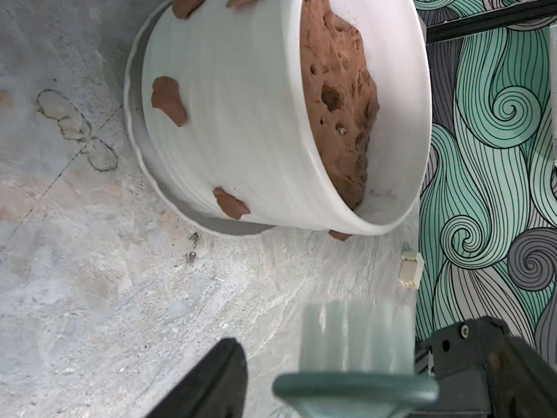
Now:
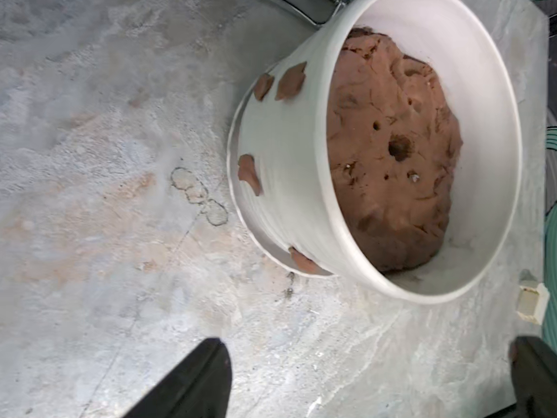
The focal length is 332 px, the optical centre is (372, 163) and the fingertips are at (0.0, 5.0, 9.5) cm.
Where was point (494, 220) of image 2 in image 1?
[411, 173]
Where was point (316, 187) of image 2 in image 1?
[285, 101]
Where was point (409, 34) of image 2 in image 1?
out of view
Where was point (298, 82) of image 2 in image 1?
out of view
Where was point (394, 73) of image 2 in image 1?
[327, 24]
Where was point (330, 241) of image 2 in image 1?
[294, 166]
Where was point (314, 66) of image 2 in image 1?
out of view
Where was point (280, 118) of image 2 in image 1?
[228, 30]
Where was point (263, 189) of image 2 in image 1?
[190, 117]
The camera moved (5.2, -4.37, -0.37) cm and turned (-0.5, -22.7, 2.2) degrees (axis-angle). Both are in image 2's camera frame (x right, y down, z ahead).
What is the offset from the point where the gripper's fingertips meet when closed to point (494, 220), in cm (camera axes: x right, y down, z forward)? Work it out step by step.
Same point in image 1: (411, 173)
Lens distortion: small
Corrected for the turn = (411, 173) rotated by (0.5, 22.7, -2.2) degrees = (559, 167)
Shift in x = 559 − 494 = 65 px
Pixels from centre = 559 − 372 = 187 px
Depth = (focal length × move right − pixels from centre × move ahead) / shift = (332 × 5.2 − 187 × (-0.37)) / 65 = (1726.4 − (-69.19)) / 65 = 1795.59 / 65 = 27.6 cm
Right of the camera ≈ 10.2 cm
Down from the camera ≈ 4.5 cm
From the fingertips = (right, down, depth) − fingertips = (10.2, 4.5, 27.6) − (0.0, 5.0, 9.5) = (10.2, -0.5, 18.1) cm
Would the fingertips close on that exact spot? no
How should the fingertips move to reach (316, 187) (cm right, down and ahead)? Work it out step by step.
Same point in image 1: (285, 101)
Lens distortion: small
Corrected for the turn = (285, 101) rotated by (0.5, 22.7, -2.2) degrees = (416, 100)
Shift in x = 416 − 316 = 100 px
Pixels from centre = 416 − 372 = 44 px
Depth = (focal length × move right − pixels from centre × move ahead) / shift = (332 × 5.2 − 44 × (-0.37)) / 100 = (1726.4 − (-16.28)) / 100 = 1742.68 / 100 = 17.4 cm
Right of the camera = (x − centre x) × depth / focal length = (316 − 372) × 17.4 / 332 = -2.9 cm
Down from the camera = (y − centre y) × depth / focal length = (187 − 163) × 17.4 / 332 = 1.3 cm
From the fingertips = (right, down, depth) − fingertips = (-2.9, 1.3, 17.4) − (0.0, 5.0, 9.5) = (-2.9, -3.7, 7.9) cm
Would the fingertips close on that exact spot? no
